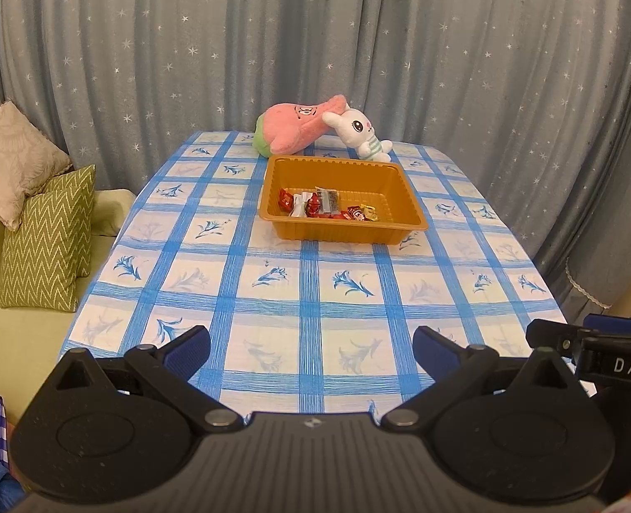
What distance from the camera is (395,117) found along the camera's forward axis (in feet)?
2.854

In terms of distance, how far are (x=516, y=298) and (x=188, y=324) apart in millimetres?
520

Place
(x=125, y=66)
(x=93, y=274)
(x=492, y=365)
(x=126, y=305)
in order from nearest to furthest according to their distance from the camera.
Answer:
1. (x=492, y=365)
2. (x=126, y=305)
3. (x=125, y=66)
4. (x=93, y=274)

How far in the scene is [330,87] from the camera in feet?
2.605

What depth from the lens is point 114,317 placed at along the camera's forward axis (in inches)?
14.11

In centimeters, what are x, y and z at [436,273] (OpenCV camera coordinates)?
(20.1, 2.8, 48.7)

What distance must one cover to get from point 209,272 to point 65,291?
606 millimetres

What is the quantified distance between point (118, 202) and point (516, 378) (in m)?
1.111

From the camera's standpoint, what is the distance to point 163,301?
15.49 inches

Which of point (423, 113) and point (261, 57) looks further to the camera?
point (423, 113)

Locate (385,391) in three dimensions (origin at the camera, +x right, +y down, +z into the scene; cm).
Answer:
(8.2, 15.7, 33.1)

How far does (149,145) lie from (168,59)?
0.315m

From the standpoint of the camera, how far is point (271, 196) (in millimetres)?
508

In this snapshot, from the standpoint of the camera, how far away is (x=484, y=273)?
1.623ft

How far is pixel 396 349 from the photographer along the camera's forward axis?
375 mm

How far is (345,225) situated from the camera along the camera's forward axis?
480 millimetres

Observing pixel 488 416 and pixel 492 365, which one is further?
pixel 492 365

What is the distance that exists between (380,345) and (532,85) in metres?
1.129

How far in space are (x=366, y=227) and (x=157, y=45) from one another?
33.07 inches

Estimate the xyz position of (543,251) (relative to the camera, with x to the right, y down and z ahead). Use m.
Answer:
(1.163, -0.023, 1.273)

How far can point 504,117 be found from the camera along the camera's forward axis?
2.916 ft

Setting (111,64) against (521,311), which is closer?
(521,311)

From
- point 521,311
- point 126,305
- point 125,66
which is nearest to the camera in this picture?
point 126,305
